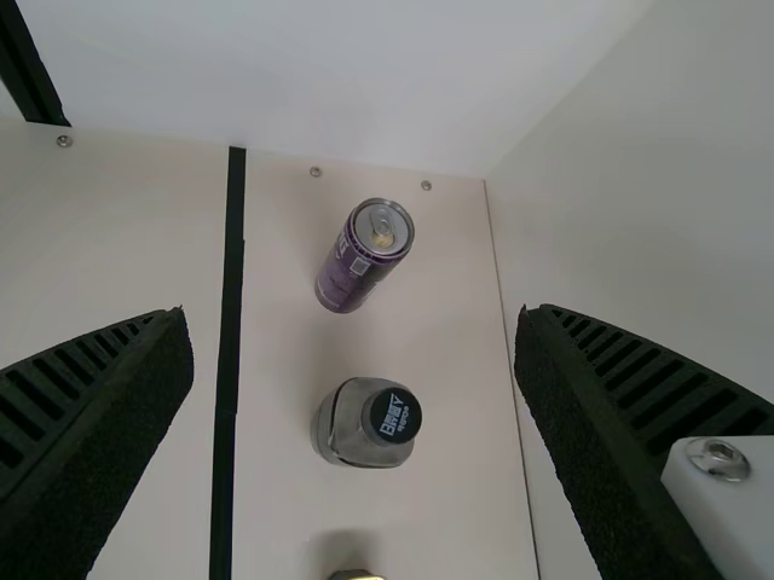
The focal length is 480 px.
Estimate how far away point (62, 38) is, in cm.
38.7
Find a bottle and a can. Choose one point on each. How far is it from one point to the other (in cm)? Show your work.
Bottle: at (367, 423), depth ≈ 32.0 cm
Can: at (375, 241), depth ≈ 38.2 cm
Offset across the image ≈ 12.9 cm
Depth offset = 38.2 - 32.0 = 6.2 cm
Distance = √(offset across the image² + depth offset²) = √(12.9² + 6.2²) = 14.3 cm
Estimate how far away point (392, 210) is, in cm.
39.2
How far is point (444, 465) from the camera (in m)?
0.49
